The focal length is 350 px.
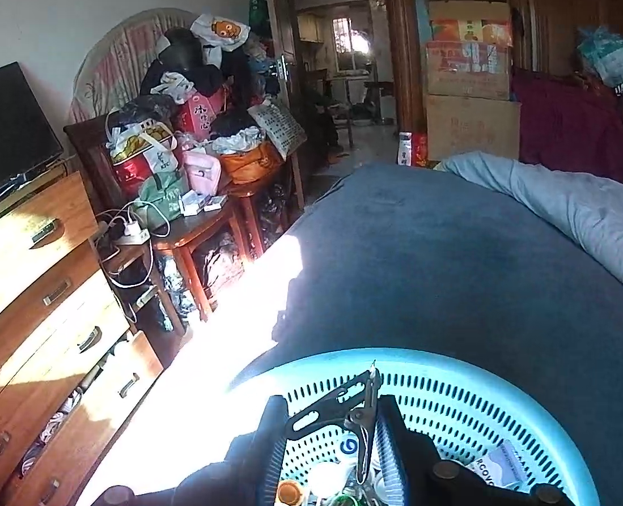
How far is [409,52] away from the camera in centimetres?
177.1

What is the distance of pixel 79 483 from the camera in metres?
0.83

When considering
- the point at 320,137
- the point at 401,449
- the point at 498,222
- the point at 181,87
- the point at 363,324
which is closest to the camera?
the point at 401,449

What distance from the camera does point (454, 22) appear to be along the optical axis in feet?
4.77

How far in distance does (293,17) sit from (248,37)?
0.87 metres

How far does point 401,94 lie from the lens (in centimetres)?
191.8

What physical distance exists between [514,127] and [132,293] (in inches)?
74.43

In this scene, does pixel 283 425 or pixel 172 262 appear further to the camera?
pixel 172 262

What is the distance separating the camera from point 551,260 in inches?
26.76

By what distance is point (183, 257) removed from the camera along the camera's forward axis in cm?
134.1

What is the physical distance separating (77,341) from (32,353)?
0.19m

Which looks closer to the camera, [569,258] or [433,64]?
[569,258]

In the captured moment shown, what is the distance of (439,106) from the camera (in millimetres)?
1593

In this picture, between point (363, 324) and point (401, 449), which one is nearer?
point (401, 449)

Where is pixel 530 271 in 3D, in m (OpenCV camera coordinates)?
(0.477, 0.023, 0.657)

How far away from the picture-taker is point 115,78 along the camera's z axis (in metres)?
1.33

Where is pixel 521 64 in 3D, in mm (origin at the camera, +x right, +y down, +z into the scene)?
(1251, -1235, 1649)

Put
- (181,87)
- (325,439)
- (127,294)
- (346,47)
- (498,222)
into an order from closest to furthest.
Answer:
(325,439)
(498,222)
(127,294)
(181,87)
(346,47)

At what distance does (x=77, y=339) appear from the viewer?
0.98 meters

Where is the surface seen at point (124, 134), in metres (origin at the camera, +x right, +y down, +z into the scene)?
(-0.773, -0.522, 1.255)

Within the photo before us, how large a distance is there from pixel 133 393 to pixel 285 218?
51.74 inches

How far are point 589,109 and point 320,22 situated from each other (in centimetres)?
387.4

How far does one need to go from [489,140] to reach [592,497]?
168.4cm
